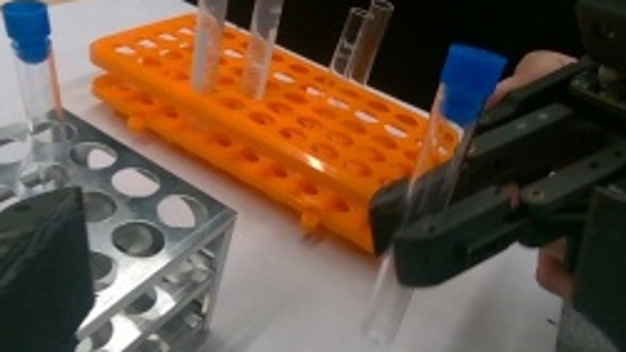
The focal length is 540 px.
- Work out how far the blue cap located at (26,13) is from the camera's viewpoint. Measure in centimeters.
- 19.2 cm.
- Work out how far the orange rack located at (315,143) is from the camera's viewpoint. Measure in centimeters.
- 32.6 cm.
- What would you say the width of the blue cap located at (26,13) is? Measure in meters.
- 0.014 m.
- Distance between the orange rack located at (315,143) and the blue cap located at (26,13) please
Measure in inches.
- 7.0 in.
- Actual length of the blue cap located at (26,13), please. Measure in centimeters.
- 2.1 cm.
